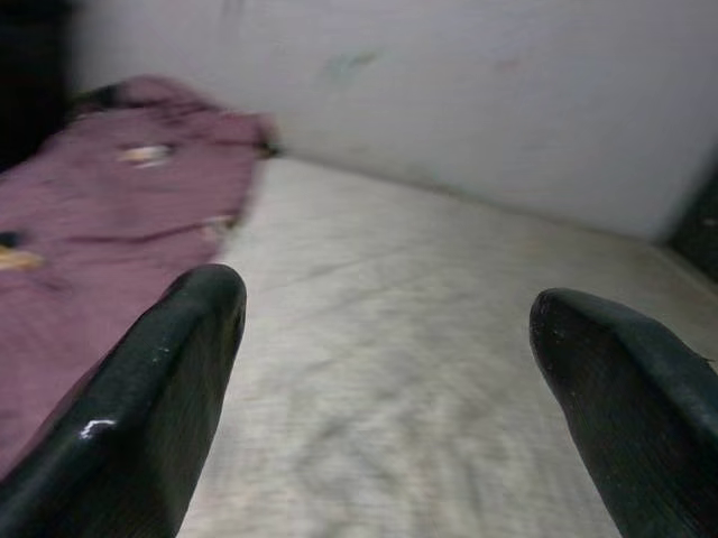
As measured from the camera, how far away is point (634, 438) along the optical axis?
0.220 feet

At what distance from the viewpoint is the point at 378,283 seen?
840mm

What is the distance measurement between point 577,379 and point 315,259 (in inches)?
30.84

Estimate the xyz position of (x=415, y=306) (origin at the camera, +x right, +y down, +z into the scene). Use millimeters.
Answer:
(95, 68, 800)

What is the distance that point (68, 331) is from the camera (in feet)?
1.744

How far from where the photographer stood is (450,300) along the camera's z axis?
2.775 feet

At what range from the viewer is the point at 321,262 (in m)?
0.850

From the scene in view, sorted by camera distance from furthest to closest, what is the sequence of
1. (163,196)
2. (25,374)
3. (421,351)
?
(163,196) > (421,351) > (25,374)

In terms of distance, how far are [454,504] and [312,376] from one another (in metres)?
0.230

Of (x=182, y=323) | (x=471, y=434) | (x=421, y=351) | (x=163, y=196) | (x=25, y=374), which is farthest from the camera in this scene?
(x=163, y=196)

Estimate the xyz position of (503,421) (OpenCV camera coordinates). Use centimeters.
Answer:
(19.1, 20.9, 61.3)

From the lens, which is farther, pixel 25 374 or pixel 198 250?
pixel 198 250

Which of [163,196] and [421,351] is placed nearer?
[421,351]

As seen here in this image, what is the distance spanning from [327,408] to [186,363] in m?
0.520

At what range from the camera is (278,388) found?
570 millimetres

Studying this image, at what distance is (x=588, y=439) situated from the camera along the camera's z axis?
0.080 m

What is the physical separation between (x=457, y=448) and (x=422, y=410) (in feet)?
0.213

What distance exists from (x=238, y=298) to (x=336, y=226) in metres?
0.896

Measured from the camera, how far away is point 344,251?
0.907 metres

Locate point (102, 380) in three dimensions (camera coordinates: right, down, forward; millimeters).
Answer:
(-34, 15, 60)

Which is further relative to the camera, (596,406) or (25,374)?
(25,374)

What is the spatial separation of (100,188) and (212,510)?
0.653 metres

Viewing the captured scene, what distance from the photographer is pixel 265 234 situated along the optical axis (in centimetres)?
88.9
